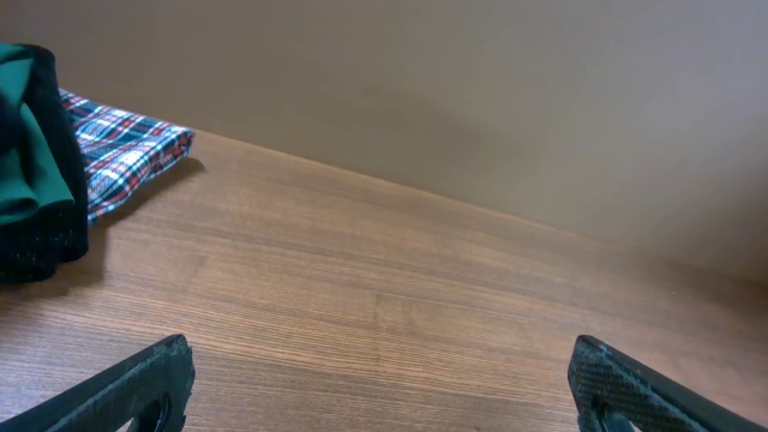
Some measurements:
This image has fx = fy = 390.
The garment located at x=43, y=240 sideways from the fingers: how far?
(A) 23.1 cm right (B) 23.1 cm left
B

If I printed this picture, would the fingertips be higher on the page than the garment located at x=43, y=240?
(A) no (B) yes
A

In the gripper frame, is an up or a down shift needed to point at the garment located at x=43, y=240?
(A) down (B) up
A

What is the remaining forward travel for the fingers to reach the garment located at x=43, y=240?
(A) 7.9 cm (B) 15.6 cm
B

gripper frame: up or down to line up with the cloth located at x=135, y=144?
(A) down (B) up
A

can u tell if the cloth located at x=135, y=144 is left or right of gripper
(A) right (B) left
B

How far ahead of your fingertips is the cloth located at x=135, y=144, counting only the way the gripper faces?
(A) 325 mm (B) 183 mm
A

